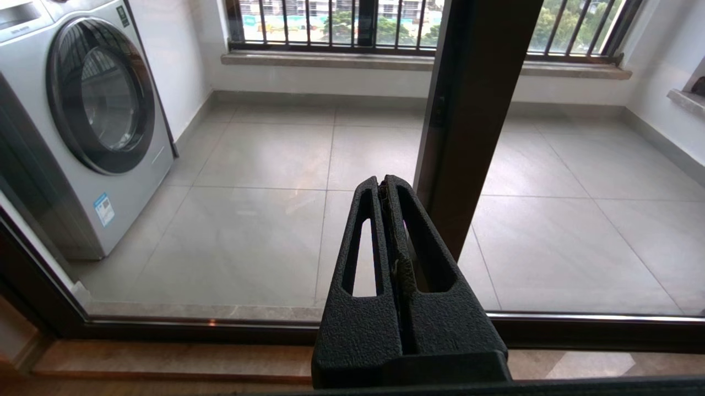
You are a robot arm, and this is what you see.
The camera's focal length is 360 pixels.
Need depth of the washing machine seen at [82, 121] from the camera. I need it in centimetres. 103.8 centimetres
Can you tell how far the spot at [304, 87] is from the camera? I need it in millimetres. 2166 millimetres
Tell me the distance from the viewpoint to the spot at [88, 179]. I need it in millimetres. 1105 millimetres
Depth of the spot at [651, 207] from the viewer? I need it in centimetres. 156.0 centimetres
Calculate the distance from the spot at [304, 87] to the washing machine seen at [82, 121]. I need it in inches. 51.7 inches
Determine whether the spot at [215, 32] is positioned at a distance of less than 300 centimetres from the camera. Yes
